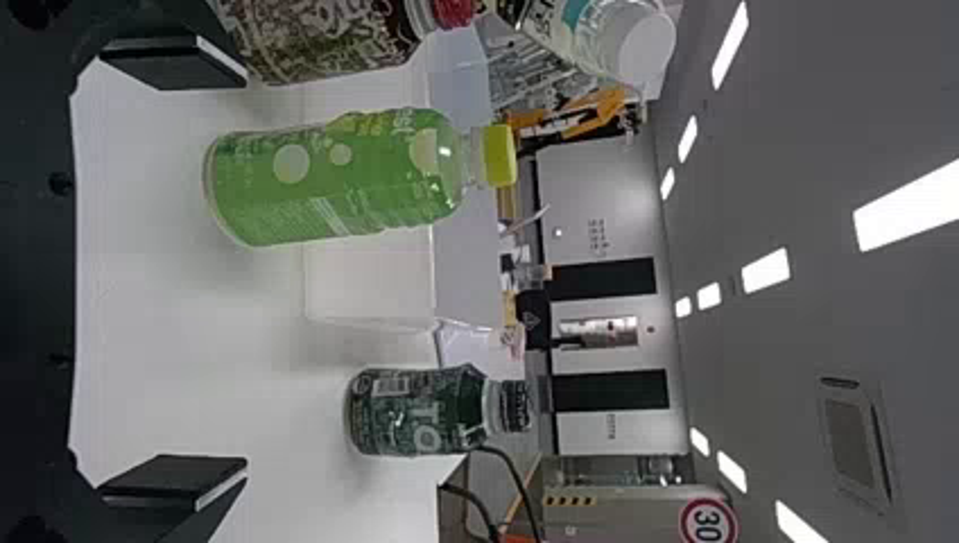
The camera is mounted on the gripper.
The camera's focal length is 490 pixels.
From this photo, how wide is the bottle @ <367, 175> (centimetres)? Number only.
5.9
How far does the bottle @ <367, 175> extend at its longest (centimetres)? Number only.
15.3
Can you tell how far the bottle @ <367, 175> is from the camera (centimetres)? Number only.
22.9
